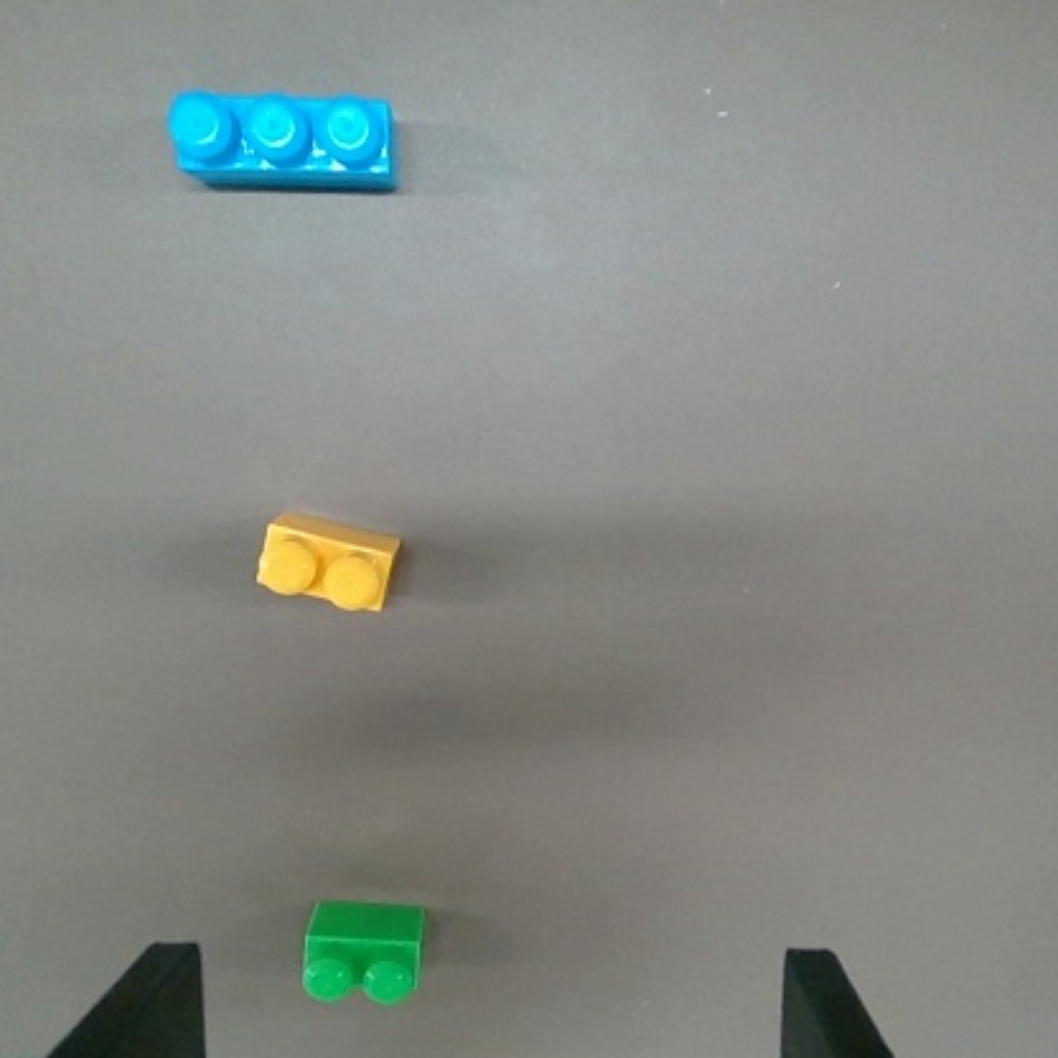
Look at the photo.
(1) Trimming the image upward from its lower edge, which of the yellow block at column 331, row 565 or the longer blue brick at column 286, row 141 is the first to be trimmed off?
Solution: The yellow block.
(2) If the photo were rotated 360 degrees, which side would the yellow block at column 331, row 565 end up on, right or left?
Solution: Left.
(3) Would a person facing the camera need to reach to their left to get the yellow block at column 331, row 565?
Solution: No.
